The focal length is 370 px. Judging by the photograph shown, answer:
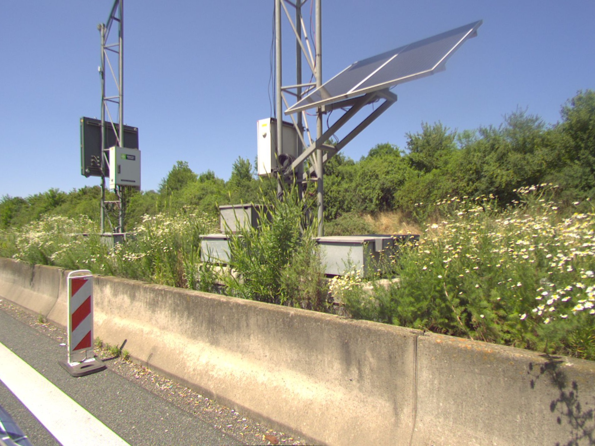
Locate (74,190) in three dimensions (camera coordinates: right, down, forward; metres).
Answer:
(-46.13, -6.65, 75.14)

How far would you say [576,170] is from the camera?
73.7ft

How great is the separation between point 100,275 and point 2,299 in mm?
3978

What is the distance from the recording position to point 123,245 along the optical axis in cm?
543

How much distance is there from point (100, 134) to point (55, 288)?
3.05m

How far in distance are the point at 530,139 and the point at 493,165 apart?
246 cm

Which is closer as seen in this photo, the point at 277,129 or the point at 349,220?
the point at 277,129

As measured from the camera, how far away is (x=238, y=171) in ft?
144

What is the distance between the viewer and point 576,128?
22.7 metres

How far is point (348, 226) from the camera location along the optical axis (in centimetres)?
2832

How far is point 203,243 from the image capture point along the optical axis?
4.33m

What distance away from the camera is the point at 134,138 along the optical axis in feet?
25.4

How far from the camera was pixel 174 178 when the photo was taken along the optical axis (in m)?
53.6

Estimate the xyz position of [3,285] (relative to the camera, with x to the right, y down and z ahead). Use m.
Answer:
(-6.43, 1.33, 7.89)

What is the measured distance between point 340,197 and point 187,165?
47164mm

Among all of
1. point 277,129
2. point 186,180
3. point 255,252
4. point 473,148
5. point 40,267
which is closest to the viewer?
point 255,252

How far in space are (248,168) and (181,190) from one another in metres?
12.7

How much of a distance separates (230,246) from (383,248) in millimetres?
1669

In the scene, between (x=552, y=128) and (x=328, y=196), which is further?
(x=328, y=196)

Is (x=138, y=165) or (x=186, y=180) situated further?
(x=186, y=180)

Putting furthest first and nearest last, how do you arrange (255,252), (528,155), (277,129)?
(528,155) → (277,129) → (255,252)

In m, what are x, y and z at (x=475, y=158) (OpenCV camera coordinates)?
(11.96, -4.21, 25.39)

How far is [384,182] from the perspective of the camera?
29.2m
